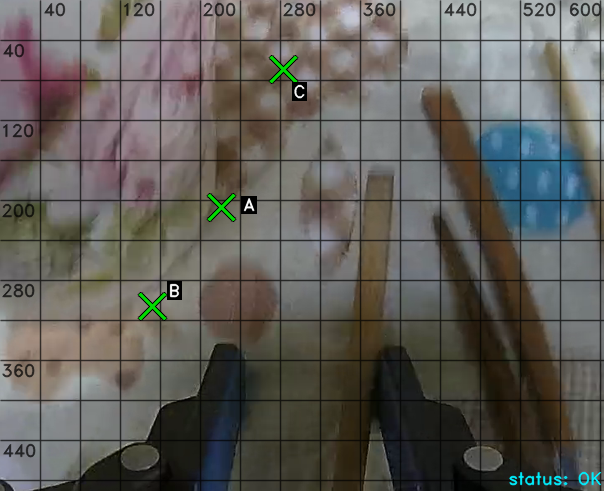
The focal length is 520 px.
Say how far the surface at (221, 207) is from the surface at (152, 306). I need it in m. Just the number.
0.034

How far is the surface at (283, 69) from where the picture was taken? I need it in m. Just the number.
0.167

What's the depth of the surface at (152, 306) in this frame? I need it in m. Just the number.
0.131

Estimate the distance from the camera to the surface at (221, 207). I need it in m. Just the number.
0.144

